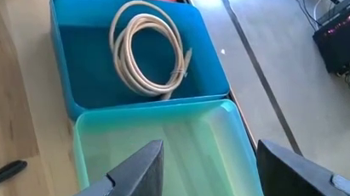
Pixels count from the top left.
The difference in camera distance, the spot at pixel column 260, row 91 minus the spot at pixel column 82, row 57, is 63.8 in.
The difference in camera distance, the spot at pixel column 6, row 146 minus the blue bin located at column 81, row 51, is -4.1 in.
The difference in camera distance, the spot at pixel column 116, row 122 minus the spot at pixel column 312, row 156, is -64.4 in.
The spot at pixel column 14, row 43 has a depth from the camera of 15.3 in.
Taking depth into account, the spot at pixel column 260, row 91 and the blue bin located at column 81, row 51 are 70.9 in apart.
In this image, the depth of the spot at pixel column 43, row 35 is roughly 16.3 in.
